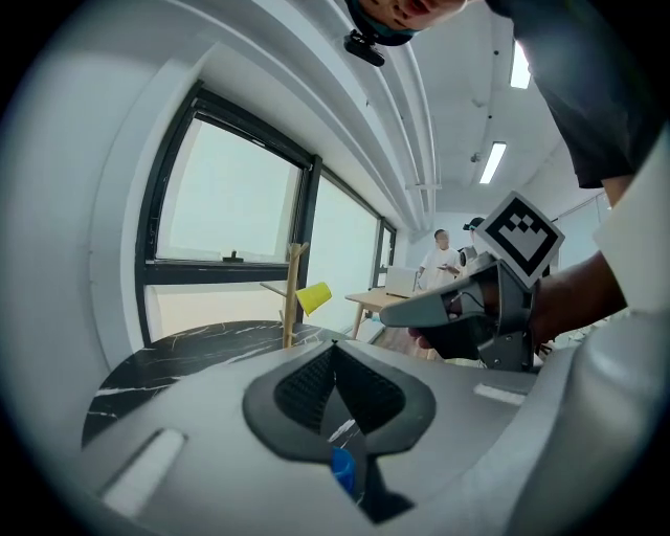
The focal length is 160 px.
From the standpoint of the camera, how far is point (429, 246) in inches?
136.99

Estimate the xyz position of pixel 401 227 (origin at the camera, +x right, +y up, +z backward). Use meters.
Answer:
(1.392, 0.775, -3.057)

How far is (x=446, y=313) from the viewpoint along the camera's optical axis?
0.398 ft

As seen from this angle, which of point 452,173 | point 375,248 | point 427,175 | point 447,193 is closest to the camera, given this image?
point 427,175

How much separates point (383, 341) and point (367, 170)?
2.145 metres

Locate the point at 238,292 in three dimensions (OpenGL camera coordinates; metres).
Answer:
(-0.552, -0.159, -0.824)

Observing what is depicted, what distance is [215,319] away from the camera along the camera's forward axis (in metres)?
0.719

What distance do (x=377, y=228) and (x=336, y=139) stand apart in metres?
1.785

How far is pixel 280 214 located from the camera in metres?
1.023

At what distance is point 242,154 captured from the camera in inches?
28.02

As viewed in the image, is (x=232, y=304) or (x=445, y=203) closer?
(x=232, y=304)

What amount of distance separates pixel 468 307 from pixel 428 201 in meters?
2.596

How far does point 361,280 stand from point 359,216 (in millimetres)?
898

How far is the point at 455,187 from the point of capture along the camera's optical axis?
10.590ft

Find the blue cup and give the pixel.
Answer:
(344, 470)

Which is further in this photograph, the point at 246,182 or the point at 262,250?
the point at 262,250

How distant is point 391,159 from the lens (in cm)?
129.3

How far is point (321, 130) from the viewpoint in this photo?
78.4 cm
